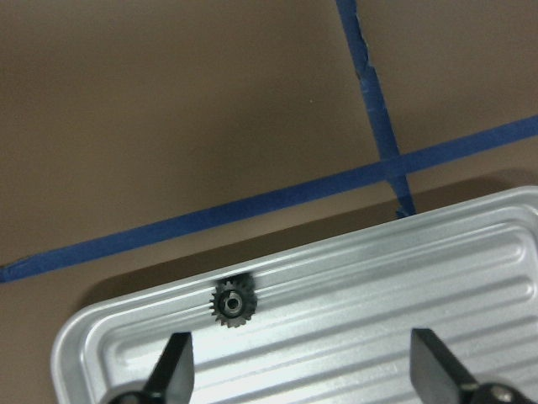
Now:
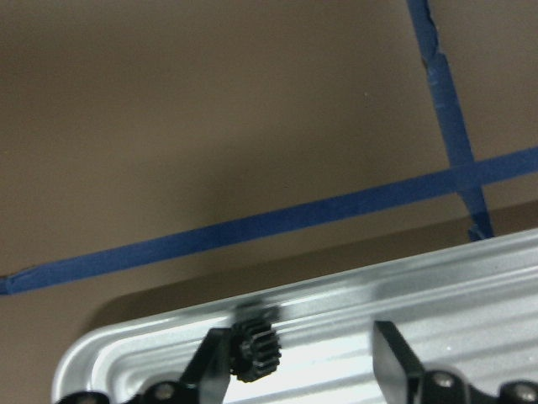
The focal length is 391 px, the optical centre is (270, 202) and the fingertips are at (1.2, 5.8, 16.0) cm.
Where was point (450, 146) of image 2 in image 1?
[380, 143]
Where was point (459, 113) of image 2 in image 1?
[386, 115]
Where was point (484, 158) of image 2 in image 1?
[407, 152]
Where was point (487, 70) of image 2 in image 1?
[408, 80]
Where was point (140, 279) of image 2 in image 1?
[124, 263]
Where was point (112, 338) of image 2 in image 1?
[101, 314]
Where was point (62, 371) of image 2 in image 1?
[58, 346]
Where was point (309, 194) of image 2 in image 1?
[267, 185]
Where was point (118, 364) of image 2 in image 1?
[107, 337]
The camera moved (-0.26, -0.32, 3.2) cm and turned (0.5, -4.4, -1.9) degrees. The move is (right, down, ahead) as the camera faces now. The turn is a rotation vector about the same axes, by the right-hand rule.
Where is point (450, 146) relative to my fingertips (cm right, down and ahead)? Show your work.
Same point in image 1: (380, 143)
Lens distortion: small
With the camera's turn undone = (380, 143) rotated by (-0.5, 4.4, 1.9) degrees = (415, 149)
Parallax in x = 415 - 450 = -35 px
Pixels from centre = 415 - 270 = 145 px
Depth = (focal length × move right - pixels from centre × move ahead) / parallax = (391 × (-0.26) - 145 × 3.2) / (-35) = (-101.66 - 464) / (-35) = -565.66 / (-35) = 16.2 cm
Right of the camera = (x - centre x) × depth / focal length = (450 - 270) × 16.2 / 391 = 7.5 cm
Down from the camera = (y - centre y) × depth / focal length = (146 - 202) × 16.2 / 391 = -2.3 cm
Offset = (right, down, depth) - fingertips = (7.5, -2.3, 16.2) - (1.2, 5.8, 16.0) = (6.3, -8.1, 0.2) cm
Between the fingers? no
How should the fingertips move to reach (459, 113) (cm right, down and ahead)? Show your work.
Same point in image 1: (386, 115)
Lens distortion: small
With the camera's turn undone = (386, 115) rotated by (-0.5, 4.4, 1.9) degrees = (422, 121)
Parallax in x = 422 - 459 = -37 px
Pixels from centre = 422 - 270 = 152 px
Depth = (focal length × move right - pixels from centre × move ahead) / parallax = (391 × (-0.26) - 152 × 3.2) / (-37) = (-101.66 - 486.4) / (-37) = -588.06 / (-37) = 15.9 cm
Right of the camera = (x - centre x) × depth / focal length = (459 - 270) × 15.9 / 391 = 7.7 cm
Down from the camera = (y - centre y) × depth / focal length = (113 - 202) × 15.9 / 391 = -3.6 cm
Offset = (right, down, depth) - fingertips = (7.7, -3.6, 15.9) - (1.2, 5.8, 16.0) = (6.5, -9.4, -0.1) cm
Between the fingers? no
